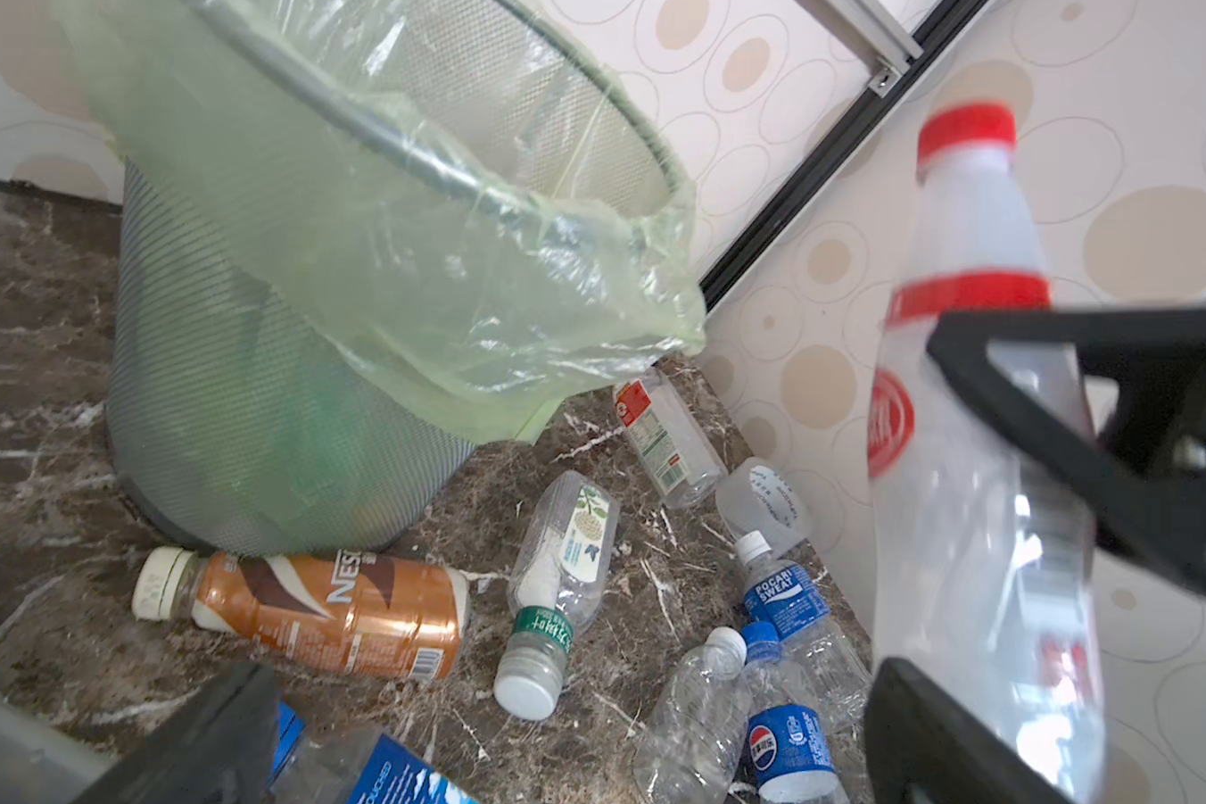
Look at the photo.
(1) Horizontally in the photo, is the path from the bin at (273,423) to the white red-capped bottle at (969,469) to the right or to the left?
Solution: right
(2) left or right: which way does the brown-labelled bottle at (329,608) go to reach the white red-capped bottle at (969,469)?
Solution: right
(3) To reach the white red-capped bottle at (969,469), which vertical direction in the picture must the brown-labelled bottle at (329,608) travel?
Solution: up
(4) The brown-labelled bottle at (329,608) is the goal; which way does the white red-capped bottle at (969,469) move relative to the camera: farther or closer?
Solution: farther
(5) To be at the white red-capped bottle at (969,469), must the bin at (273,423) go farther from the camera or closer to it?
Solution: closer
